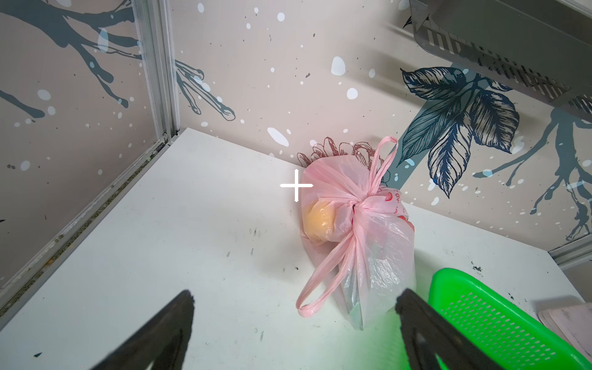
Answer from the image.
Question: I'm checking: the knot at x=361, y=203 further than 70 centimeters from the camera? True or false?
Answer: false

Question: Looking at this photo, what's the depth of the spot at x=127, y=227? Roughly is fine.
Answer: 34 centimeters

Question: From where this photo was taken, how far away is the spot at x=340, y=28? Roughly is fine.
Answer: 38 centimeters

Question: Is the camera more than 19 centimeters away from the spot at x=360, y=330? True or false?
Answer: true

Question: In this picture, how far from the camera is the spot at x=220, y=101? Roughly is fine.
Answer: 49 centimeters

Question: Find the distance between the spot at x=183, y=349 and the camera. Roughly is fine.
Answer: 9 centimeters

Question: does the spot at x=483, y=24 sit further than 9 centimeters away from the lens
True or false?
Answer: true

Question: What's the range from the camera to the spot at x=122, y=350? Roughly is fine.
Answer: 6 centimeters

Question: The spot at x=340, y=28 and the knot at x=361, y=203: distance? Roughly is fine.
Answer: 30 centimeters

